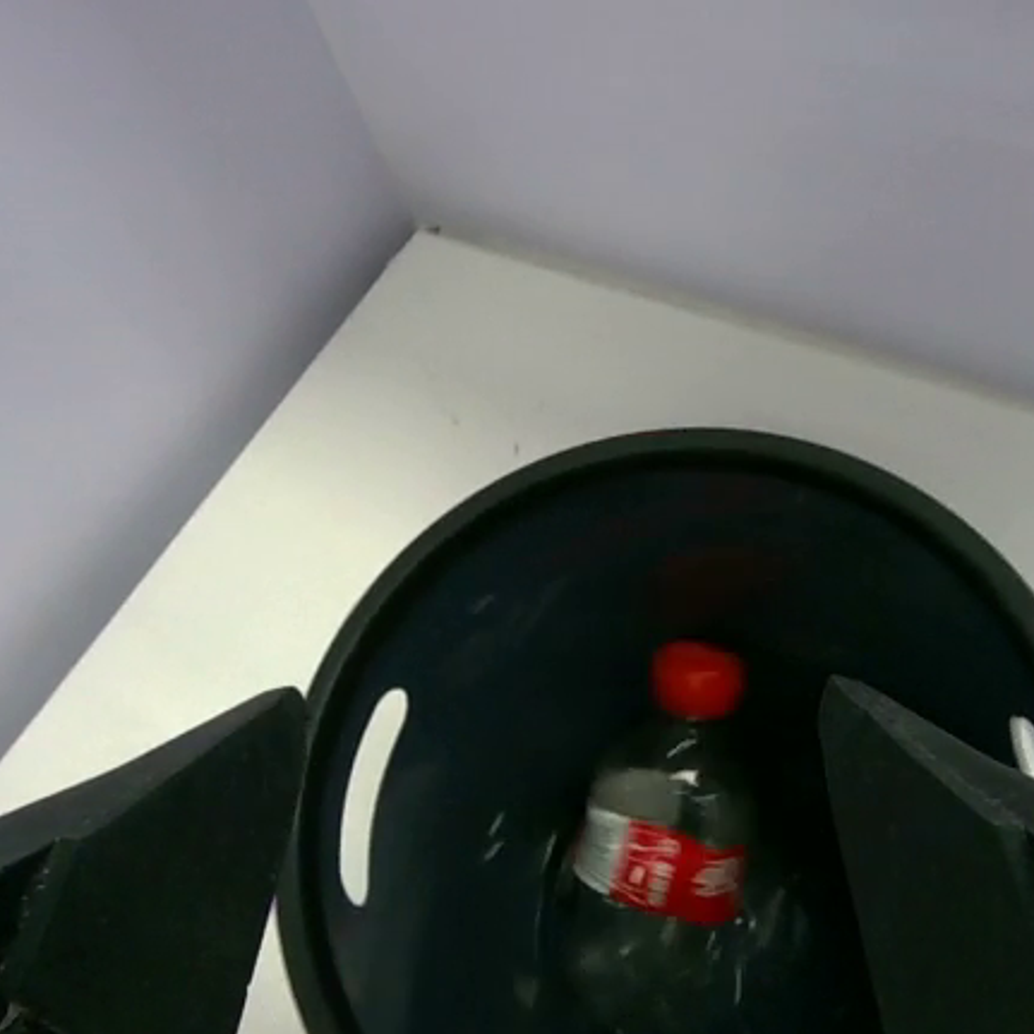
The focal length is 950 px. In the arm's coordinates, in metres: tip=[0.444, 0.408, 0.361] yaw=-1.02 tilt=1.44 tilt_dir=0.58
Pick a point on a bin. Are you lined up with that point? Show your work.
Bin: pixel (502, 641)
Going straight down, the gripper lands at: (737, 997)
Error right in the image: about -0.050 m
Error up in the image: about 0.079 m
Image right, in the arm's axes = (cos(yaw), sin(yaw)) = (cos(-1.02), sin(-1.02)) = (0.523, -0.852)
Image up, in the arm's axes = (-sin(yaw), cos(yaw)) = (0.852, 0.523)
Move = error right * image right + error up * image up = -0.050 * (0.523, -0.852) + 0.079 * (0.852, 0.523) = (0.041, 0.084) m
Goal = tip + move = (0.444, 0.408) + (0.041, 0.084) = (0.485, 0.492) m
Distance to move = sqrt(0.041^2 + 0.084^2) = 0.093 m
Lined up (within 0.02 m)? 0.093 >= 0.02, so no
